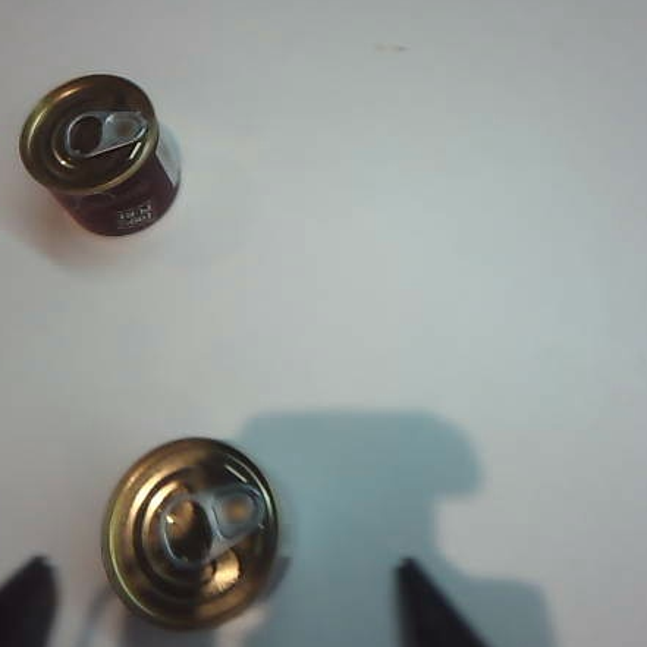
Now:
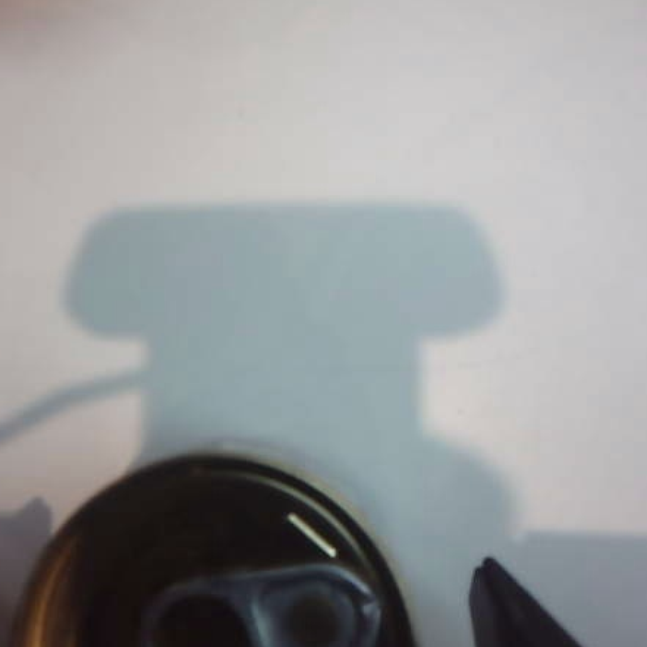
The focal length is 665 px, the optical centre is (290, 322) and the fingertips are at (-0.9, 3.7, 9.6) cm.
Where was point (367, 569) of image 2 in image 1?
[259, 487]
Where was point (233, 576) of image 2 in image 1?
[202, 492]
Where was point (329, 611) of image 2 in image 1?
[243, 503]
